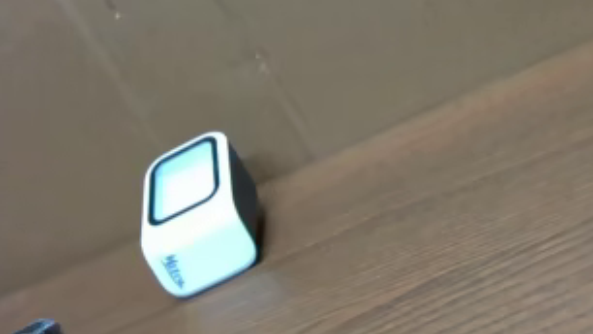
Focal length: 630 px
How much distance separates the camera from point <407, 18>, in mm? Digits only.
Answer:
600
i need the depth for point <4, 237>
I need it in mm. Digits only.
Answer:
805
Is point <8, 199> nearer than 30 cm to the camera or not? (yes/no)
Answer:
No.
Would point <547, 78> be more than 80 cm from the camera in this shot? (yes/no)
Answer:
No.
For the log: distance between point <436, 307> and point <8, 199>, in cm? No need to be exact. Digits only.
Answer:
57
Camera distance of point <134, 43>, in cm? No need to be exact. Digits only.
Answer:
66
